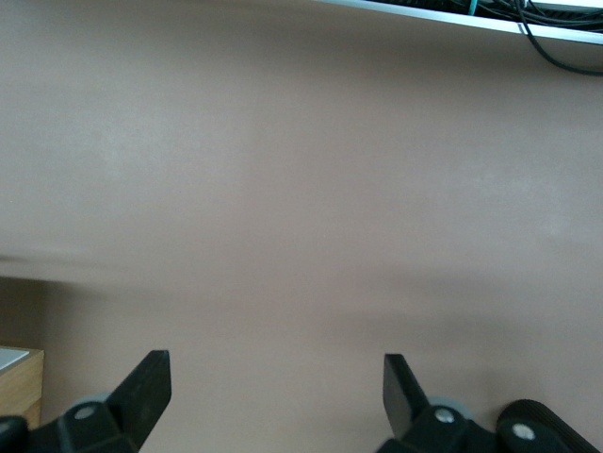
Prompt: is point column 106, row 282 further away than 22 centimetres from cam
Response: Yes

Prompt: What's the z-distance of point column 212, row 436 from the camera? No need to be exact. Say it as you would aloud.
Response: Fifty-six centimetres

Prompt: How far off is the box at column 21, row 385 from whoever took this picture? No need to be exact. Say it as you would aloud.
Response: Fifty-one centimetres

